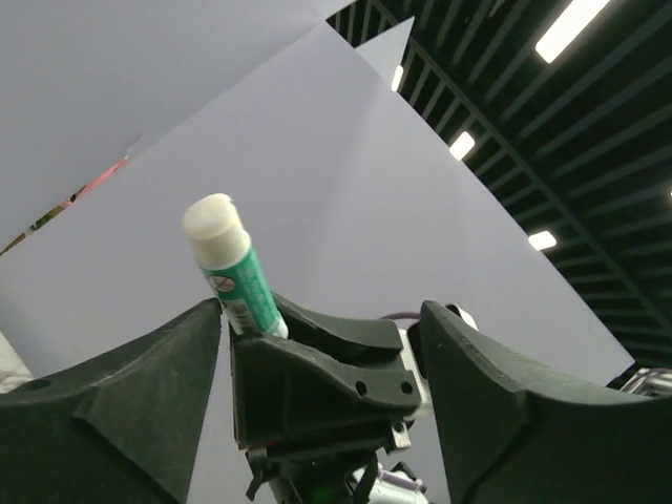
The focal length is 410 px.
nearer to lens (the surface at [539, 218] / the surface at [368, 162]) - the surface at [368, 162]
